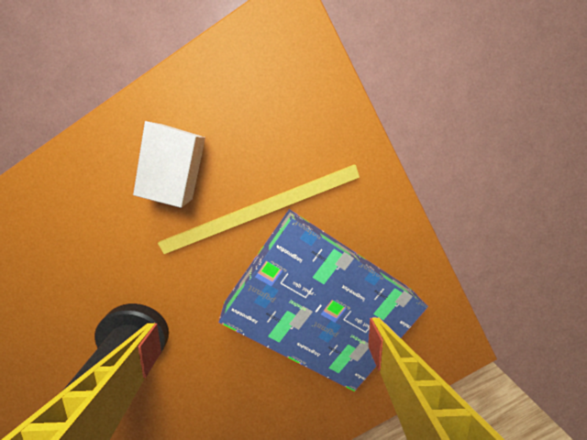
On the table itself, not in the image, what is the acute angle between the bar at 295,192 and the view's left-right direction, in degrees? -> 21
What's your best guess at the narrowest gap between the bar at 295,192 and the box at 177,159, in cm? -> 3.4
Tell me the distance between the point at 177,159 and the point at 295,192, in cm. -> 14.1
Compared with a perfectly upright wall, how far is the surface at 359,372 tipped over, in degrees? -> 90
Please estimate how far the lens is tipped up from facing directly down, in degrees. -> 16
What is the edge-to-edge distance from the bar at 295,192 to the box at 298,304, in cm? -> 0.7
